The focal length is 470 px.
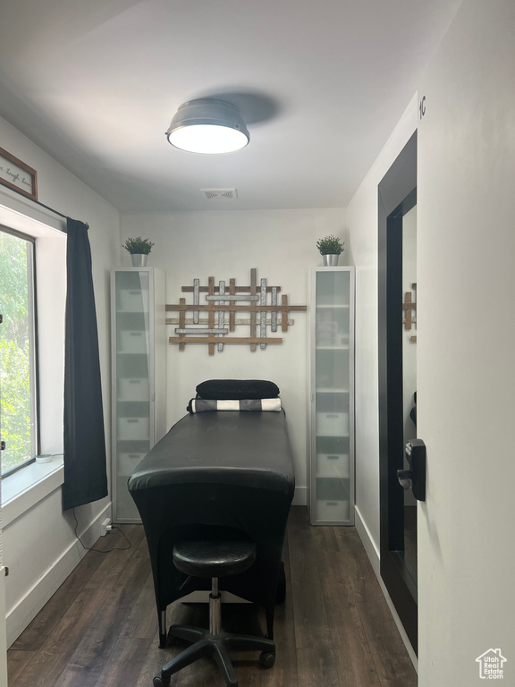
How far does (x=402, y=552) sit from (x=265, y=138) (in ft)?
7.60

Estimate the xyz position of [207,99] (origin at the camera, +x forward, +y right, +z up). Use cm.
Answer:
(202, -22, 106)

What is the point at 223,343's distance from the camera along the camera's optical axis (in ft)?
13.0

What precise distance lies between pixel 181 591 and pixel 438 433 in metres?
1.72

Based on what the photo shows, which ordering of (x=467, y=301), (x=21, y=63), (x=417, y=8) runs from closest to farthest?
1. (x=467, y=301)
2. (x=417, y=8)
3. (x=21, y=63)

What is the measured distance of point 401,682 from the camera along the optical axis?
195cm

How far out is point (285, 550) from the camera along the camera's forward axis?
3152mm

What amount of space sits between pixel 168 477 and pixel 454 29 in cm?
177

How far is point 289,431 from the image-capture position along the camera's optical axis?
397 centimetres

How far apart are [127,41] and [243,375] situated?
2743 millimetres

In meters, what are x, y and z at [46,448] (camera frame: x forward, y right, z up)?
(2.95, -1.34, -0.67)

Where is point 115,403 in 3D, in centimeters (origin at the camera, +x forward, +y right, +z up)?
(361, -110, -47)

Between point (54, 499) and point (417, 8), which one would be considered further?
point (54, 499)

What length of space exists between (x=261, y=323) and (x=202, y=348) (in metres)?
0.55

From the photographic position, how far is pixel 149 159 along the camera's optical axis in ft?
9.16

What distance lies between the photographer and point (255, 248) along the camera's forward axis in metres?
3.99

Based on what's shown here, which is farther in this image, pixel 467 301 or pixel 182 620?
pixel 182 620

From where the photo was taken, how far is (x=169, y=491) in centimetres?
199

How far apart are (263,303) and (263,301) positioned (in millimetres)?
23

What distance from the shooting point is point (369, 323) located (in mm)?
3027

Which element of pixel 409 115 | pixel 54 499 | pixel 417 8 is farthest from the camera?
pixel 54 499

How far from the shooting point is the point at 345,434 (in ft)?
11.8

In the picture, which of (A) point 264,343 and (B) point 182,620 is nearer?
(B) point 182,620
